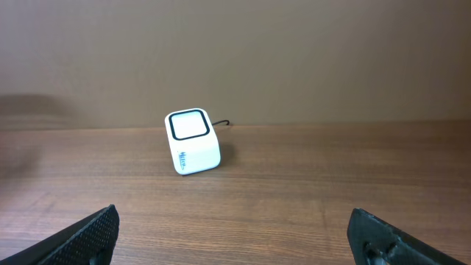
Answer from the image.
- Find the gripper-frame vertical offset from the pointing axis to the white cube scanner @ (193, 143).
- Down by 13.0 centimetres
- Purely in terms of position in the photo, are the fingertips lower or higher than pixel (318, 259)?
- Higher
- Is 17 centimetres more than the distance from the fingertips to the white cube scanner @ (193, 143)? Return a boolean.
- False
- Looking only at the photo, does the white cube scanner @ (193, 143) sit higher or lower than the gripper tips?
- Higher
